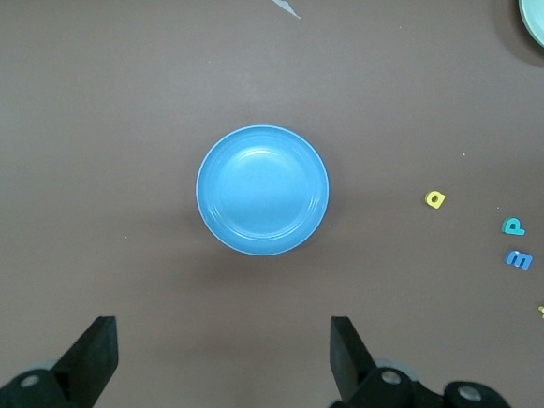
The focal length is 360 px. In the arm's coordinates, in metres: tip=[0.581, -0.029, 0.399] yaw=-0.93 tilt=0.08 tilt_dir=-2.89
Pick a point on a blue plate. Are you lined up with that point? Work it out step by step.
Blue plate: at (262, 191)
Where the gripper would land: (248, 184)
Offset right in the image ≈ 0.021 m
Offset up in the image ≈ -0.011 m
Image right, in the arm's axes = (cos(yaw), sin(yaw)) = (cos(-0.93), sin(-0.93)) = (0.598, -0.802)
Image up, in the arm's axes = (-sin(yaw), cos(yaw)) = (0.802, 0.598)
Move = offset right × image right + offset up × image up = 0.021 × (0.598, -0.802) + (-0.011) × (0.802, 0.598) = (0.004, -0.023) m
New position = tip + move = (0.581, -0.029) + (0.004, -0.023) = (0.585, -0.052) m
Distance to move = √(0.004² + (-0.023)²) = 0.023 m
Lined up (within 0.02 m)? 0.023 ≥ 0.02, so no
